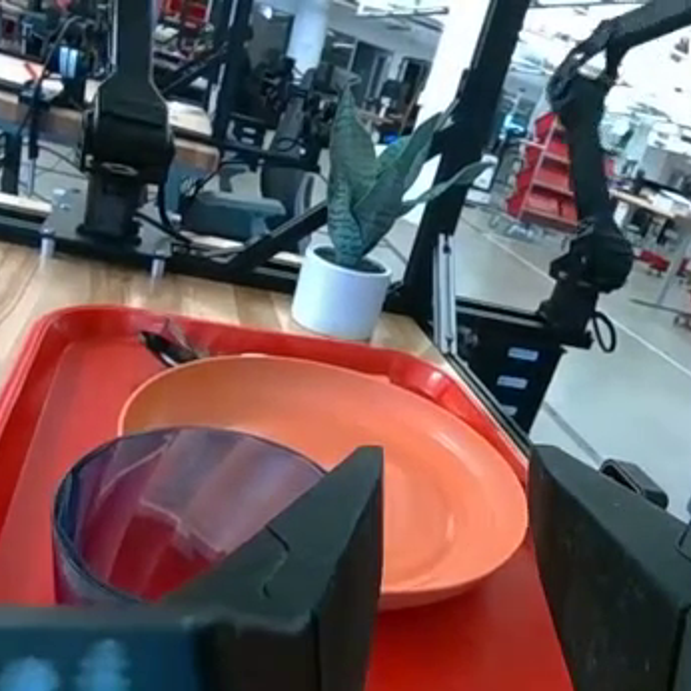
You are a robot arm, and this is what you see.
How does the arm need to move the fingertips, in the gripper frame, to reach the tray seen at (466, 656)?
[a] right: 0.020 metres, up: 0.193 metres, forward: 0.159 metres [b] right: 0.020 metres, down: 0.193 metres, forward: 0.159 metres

b

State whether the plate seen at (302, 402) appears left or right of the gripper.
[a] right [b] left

b

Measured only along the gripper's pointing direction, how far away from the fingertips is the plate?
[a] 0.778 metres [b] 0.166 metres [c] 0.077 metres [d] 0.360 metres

d

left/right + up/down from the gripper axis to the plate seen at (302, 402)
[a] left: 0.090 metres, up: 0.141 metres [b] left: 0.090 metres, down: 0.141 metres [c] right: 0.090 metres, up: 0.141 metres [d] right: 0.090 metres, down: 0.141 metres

b

